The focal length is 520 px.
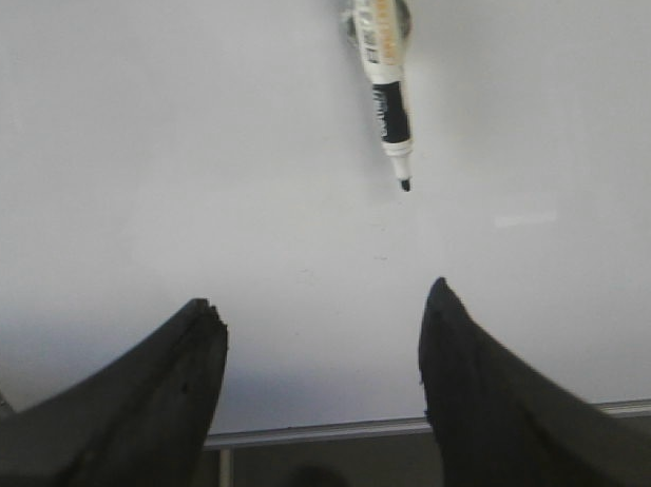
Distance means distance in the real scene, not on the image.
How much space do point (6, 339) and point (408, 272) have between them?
280 mm

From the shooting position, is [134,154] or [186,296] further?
[186,296]

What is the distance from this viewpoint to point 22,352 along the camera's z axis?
14.62 inches

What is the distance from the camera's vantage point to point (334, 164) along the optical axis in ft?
0.92

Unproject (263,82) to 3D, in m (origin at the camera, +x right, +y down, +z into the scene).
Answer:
(-0.031, -0.080, 0.254)

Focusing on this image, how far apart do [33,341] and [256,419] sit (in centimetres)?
17.3

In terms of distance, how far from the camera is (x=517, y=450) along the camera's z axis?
0.07 meters

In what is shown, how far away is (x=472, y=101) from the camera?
25.9cm

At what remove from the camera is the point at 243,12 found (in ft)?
0.77

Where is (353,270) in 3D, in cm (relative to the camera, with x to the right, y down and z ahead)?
(1.8, 1.7, 32.7)

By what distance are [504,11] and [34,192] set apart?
0.26 m

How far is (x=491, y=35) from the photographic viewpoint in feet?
0.79

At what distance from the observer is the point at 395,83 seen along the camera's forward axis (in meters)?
0.23

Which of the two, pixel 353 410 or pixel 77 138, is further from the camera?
pixel 353 410

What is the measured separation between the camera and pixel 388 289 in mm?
335

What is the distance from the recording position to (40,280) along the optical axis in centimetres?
33.1

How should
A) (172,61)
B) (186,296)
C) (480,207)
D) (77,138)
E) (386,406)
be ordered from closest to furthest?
1. (172,61)
2. (77,138)
3. (480,207)
4. (186,296)
5. (386,406)

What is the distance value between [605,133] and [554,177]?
0.107ft

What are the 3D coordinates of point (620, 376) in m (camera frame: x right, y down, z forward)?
(0.212, 0.095, 0.381)

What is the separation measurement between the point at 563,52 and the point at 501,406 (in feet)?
0.72

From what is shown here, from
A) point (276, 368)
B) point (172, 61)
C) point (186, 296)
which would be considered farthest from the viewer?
point (276, 368)

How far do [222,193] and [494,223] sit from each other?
0.521 ft

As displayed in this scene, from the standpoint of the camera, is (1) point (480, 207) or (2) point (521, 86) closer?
(2) point (521, 86)
